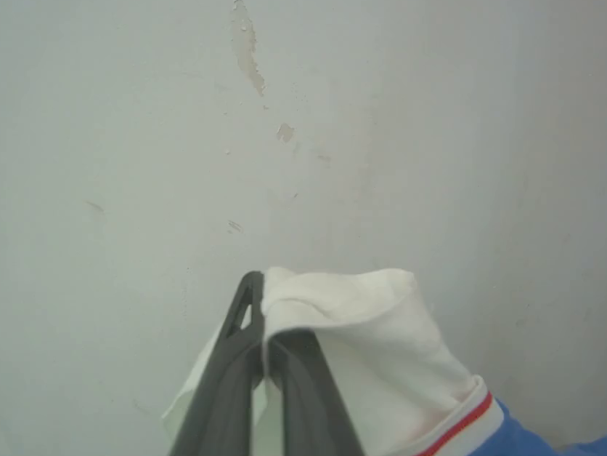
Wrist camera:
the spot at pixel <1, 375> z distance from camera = 12 in
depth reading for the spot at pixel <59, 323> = 12 in
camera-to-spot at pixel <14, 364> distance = 12 in
